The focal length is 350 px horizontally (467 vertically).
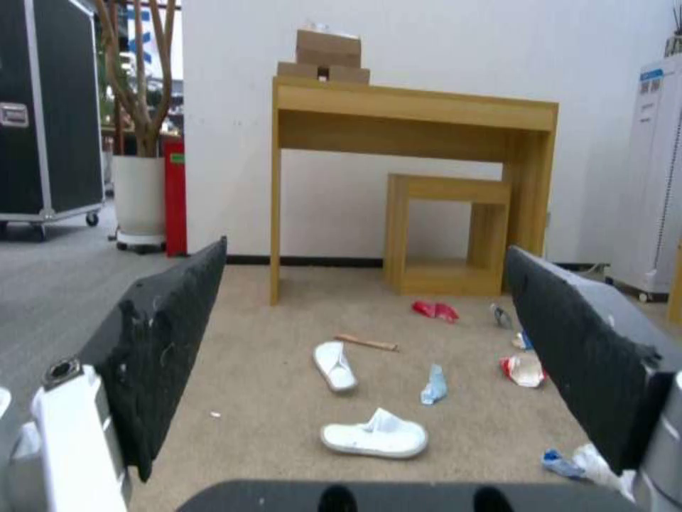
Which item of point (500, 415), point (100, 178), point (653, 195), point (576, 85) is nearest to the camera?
point (500, 415)

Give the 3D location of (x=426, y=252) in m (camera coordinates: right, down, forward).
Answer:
(0.581, -0.024, 2.318)

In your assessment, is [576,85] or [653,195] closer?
[653,195]

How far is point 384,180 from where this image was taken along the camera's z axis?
224.1 cm

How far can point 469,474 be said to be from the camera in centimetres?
78.1

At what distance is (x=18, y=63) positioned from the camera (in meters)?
2.130

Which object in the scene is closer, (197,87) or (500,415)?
(500,415)

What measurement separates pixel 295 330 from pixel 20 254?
1.912m

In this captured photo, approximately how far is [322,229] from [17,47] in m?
2.061

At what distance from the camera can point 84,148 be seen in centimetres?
270.0

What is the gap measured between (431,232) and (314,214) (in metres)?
0.789

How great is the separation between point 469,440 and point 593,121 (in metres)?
2.294

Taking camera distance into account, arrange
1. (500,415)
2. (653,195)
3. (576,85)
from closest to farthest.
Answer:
(500,415)
(653,195)
(576,85)

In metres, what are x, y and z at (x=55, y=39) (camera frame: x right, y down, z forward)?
(-1.935, -1.103, 2.317)

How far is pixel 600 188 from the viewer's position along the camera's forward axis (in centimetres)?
242.8

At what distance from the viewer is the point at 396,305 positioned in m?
1.702

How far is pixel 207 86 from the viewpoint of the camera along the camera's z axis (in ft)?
6.620

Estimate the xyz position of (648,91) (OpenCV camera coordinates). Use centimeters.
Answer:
(178.2, -71.6, 197.8)

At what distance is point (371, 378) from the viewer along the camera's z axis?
111.8 cm

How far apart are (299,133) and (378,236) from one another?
753mm

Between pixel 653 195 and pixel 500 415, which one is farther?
pixel 653 195

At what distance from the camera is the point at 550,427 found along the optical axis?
0.945 metres

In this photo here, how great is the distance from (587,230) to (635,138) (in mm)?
575
